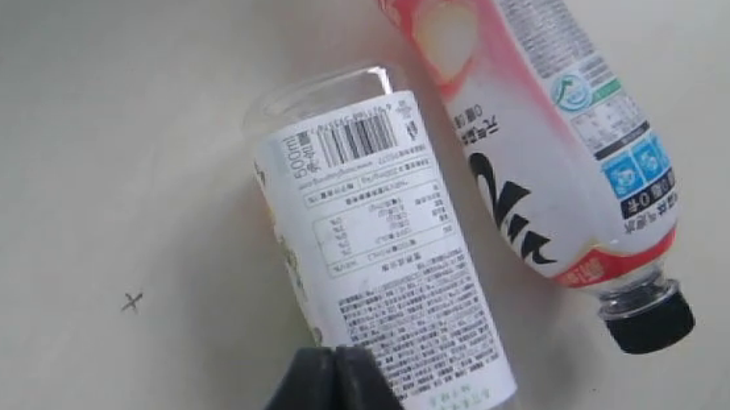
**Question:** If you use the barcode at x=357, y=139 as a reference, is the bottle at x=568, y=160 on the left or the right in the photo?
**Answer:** right

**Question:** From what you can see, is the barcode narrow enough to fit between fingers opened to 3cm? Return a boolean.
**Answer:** True

